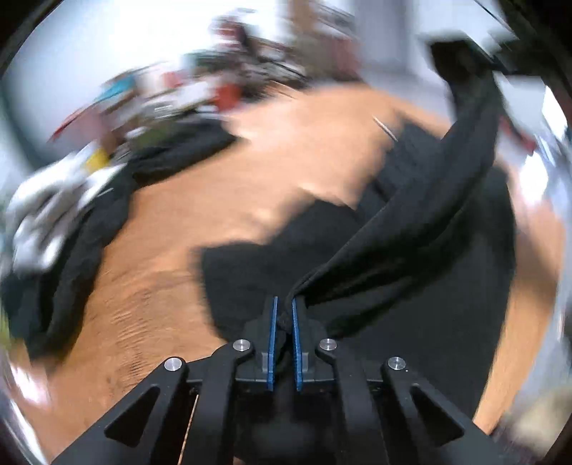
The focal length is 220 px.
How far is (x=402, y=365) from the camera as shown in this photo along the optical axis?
0.06m

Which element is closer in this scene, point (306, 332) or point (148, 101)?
point (306, 332)

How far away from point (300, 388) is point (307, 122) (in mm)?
452

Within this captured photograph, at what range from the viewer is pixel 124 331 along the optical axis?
0.589 ft

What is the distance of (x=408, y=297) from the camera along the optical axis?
6.35 inches

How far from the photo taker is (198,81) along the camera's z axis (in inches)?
62.52

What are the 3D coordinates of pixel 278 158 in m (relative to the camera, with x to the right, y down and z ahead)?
(-0.010, -0.129, 0.320)

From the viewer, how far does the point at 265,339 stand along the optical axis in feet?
0.28

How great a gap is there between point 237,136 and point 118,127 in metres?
2.16

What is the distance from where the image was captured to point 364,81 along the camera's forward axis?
79.81 inches

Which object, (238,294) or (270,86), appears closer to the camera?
(238,294)

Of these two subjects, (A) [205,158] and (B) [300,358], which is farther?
(A) [205,158]

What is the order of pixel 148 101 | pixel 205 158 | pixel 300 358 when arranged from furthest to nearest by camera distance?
pixel 148 101
pixel 205 158
pixel 300 358

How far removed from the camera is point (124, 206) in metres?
0.28

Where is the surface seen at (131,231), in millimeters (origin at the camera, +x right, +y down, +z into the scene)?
(-234, -18, 274)

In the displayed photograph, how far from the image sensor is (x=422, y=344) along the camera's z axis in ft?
0.45

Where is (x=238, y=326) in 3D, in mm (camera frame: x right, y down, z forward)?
(-39, 71, 174)

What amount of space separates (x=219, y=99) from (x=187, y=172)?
1.77 metres

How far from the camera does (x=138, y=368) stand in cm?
15.5

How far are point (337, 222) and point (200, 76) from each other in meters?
2.33

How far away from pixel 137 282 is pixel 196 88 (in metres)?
2.22

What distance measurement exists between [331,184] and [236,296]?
0.18m

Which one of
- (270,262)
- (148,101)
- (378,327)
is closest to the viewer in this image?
(378,327)
